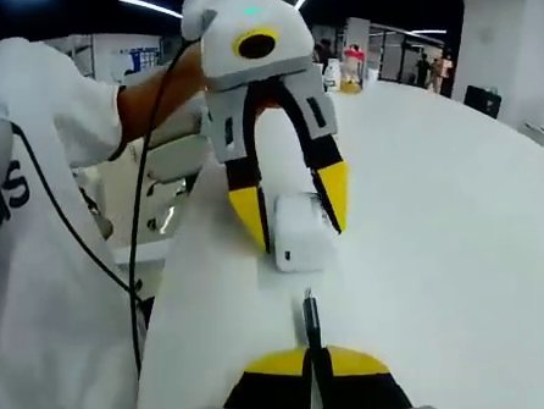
depth to the spot at pixel [488, 238] (inches): 7.2
camera range to the spot at pixel [436, 305] (inches): 5.2
nearer the camera, the spot at pixel [355, 331] or the spot at pixel [340, 182]: spot at pixel [355, 331]
the spot at pixel [364, 203] depth value (inches): 9.4
distance between the spot at pixel [488, 238] and the spot at pixel [377, 238] (inches): 4.8
the spot at pixel [377, 238] camera distance (inches): 7.6
range to the spot at pixel [215, 246] (inches): 7.8
